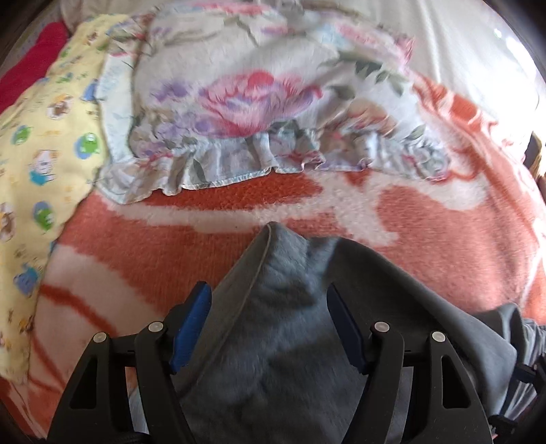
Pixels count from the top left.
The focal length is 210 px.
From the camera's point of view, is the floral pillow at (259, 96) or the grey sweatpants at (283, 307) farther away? the floral pillow
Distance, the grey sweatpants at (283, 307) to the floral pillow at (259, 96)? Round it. 18 centimetres
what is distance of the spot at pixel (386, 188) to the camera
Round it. 18 centimetres
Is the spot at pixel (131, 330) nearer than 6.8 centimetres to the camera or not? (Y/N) N
